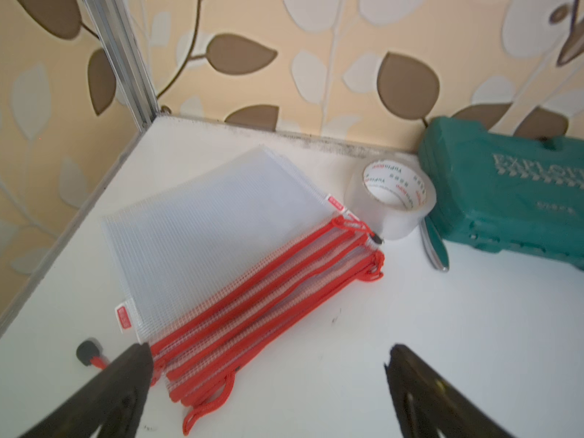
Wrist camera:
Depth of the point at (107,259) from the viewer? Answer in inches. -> The point at (107,259) sits 10.1 inches from the camera.
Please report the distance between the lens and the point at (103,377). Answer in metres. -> The point at (103,377) appears at a camera distance of 0.069 metres.
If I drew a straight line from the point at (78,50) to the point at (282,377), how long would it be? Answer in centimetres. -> Going straight from the point at (78,50) to the point at (282,377) covers 44.6 centimetres.
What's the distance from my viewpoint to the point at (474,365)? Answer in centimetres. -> From where the picture was taken, the point at (474,365) is about 25.5 centimetres away.
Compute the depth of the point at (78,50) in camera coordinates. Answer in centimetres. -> The z-distance from the camera to the point at (78,50) is 29.7 centimetres.
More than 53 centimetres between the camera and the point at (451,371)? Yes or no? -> no
